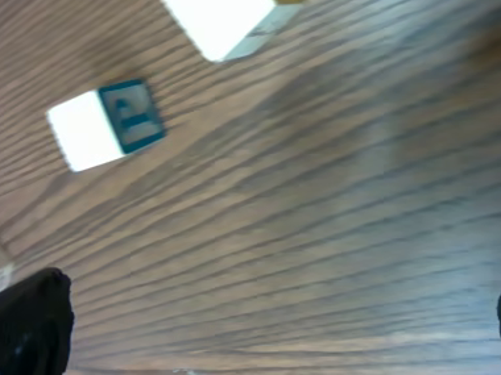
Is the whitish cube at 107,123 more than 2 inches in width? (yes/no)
no
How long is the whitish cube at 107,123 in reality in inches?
1.6 inches
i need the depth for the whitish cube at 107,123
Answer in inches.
6.6 inches
